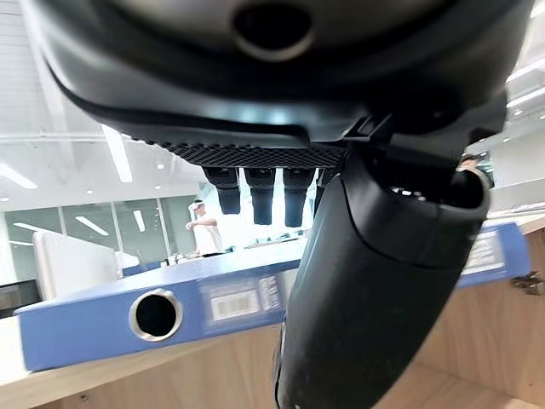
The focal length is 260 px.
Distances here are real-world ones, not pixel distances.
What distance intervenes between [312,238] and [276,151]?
30mm

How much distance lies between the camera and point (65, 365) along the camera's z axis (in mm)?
150

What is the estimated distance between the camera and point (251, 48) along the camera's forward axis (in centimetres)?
4.9

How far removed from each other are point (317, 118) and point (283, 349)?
7.7 cm

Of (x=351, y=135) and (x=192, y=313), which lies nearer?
(x=351, y=135)

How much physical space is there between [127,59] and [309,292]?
70mm

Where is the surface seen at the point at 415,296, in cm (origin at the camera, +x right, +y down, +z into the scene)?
(3.2, 2.0, 6.4)

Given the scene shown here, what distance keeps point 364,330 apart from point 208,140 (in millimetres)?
66

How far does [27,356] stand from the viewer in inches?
5.92

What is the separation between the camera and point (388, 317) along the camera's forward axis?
6.6cm

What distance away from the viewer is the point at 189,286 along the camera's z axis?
0.14 m

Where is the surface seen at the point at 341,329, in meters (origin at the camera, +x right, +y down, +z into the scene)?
(0.015, 0.031, 0.069)

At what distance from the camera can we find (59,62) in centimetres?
5.1

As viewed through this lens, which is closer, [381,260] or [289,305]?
[381,260]

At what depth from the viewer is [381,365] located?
7.0 cm

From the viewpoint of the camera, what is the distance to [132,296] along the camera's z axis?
0.463 ft

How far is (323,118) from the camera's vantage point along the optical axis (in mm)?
60

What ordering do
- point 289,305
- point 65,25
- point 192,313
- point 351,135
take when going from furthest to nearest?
1. point 192,313
2. point 289,305
3. point 351,135
4. point 65,25

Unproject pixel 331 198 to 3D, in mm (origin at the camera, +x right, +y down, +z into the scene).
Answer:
(13, -4, 69)

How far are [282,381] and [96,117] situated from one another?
9.7 centimetres

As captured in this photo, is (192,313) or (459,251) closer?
(459,251)

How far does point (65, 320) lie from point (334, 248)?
0.17 m

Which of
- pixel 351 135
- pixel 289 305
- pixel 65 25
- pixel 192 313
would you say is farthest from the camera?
pixel 192 313
